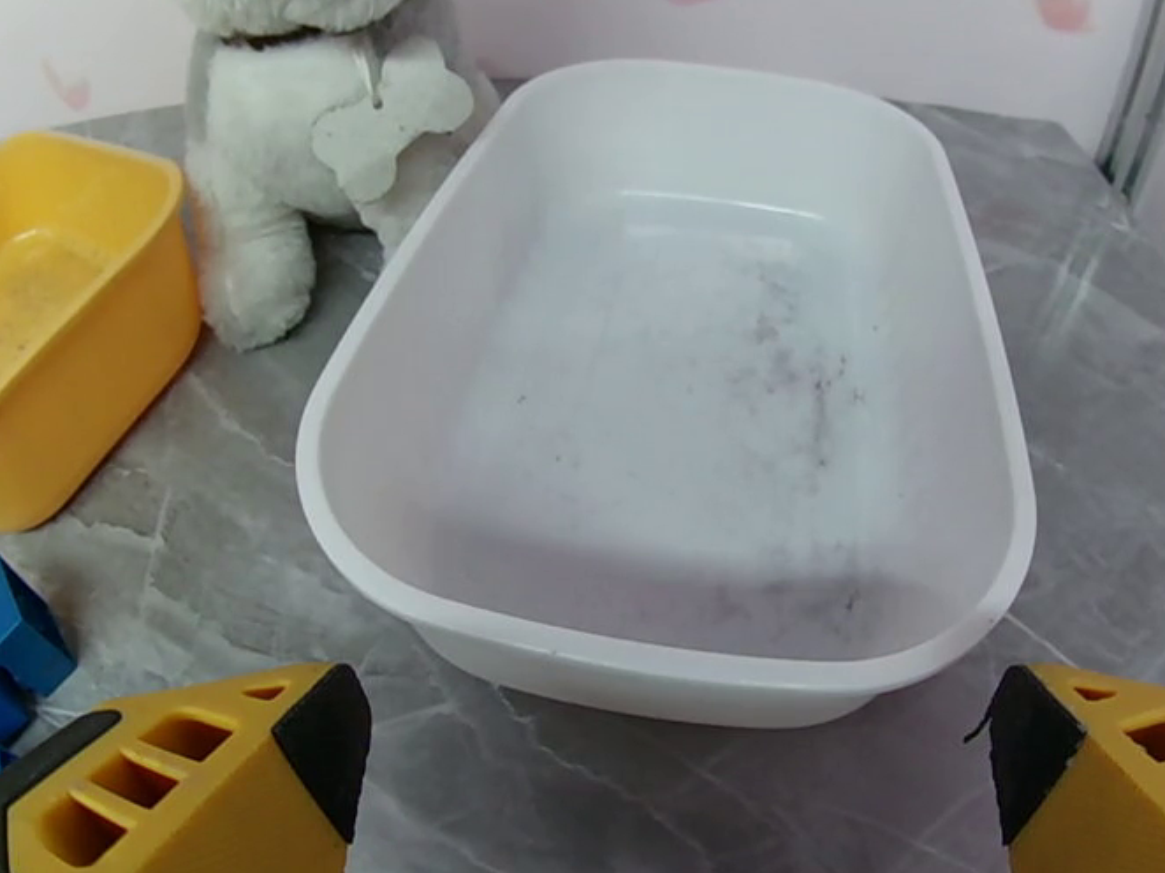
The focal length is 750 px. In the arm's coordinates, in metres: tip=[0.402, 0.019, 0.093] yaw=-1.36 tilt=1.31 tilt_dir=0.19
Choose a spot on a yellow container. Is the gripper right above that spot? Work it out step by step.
Yellow container: at (74, 305)
Spot straight below the gripper: (660, 827)
Offset right in the image ≈ -0.188 m
Offset up in the image ≈ 0.103 m
Image right, in the arm's axes = (cos(yaw), sin(yaw)) = (cos(-1.36), sin(-1.36)) = (0.209, -0.978)
Image up, in the arm's axes = (-sin(yaw), cos(yaw)) = (0.978, 0.209)
Move = offset right × image right + offset up × image up = -0.188 × (0.209, -0.978) + 0.103 × (0.978, 0.209) = (0.061, 0.205) m
Goal = tip + move = (0.402, 0.019) + (0.061, 0.205) = (0.463, 0.224) m
Length of the move = √(0.061² + 0.205²) = 0.214 m
Lined up (within 0.02 m)? 0.214 ≥ 0.02, so no
